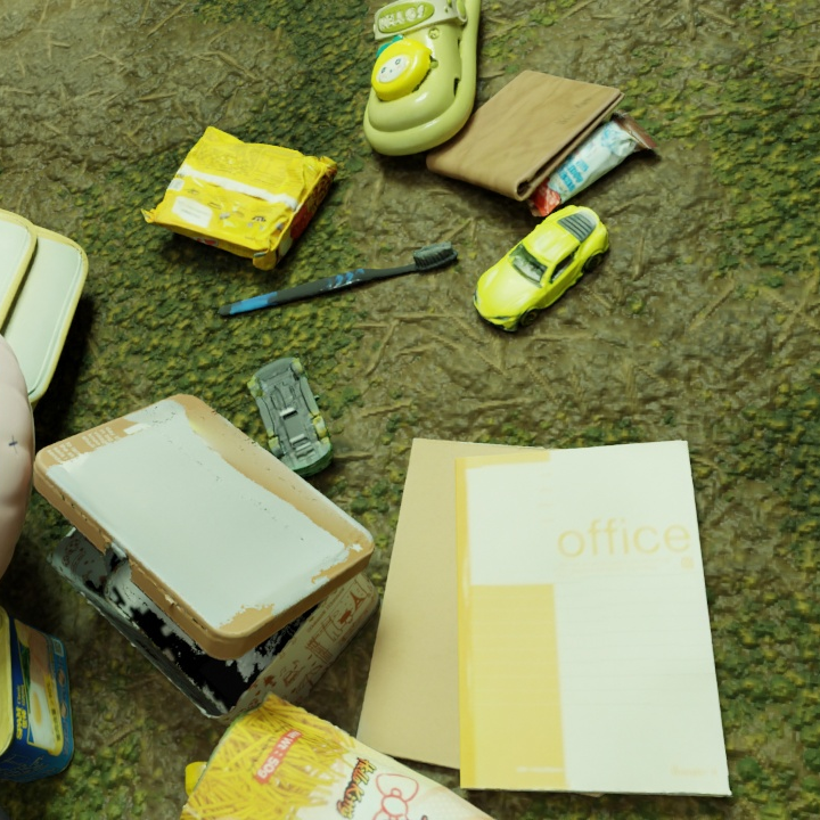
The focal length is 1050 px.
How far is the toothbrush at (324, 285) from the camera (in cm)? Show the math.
Edge pixels: (224, 316), (456, 251)
True span parallel to the image plane ≈ 18.0 cm
Span in the image = √((456 - 224)² + (316 - 251)²) = 241 px
Depth = focal length × true span / span in the image = 1050 × 18.0 / 241 = 78.4 cm
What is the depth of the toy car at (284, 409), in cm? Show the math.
Edge pixels: (271, 362), (311, 475)
True span parallel to the image plane ≈ 8.5 cm
Span in the image = √((311 - 271)² + (475 - 362)²) = 120 px
Depth = focal length × true span / span in the image = 1050 × 8.5 / 120 = 74.4 cm
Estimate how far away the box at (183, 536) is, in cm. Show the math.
Edge pixels: (50, 444), (307, 692)
True span parallel to the image plane ≈ 21.8 cm
Span in the image = √((307 - 50)² + (692 - 444)²) = 357 px
Depth = focal length × true span / span in the image = 1050 × 21.8 / 357 = 64.1 cm
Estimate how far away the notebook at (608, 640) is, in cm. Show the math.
Edge pixels: (593, 448), (593, 793)
True span parallel to the image plane ≈ 20.4 cm
Span in the image = 793 - 448 = 345 px
Depth = focal length × true span / span in the image = 1050 × 20.4 / 345 = 62.1 cm
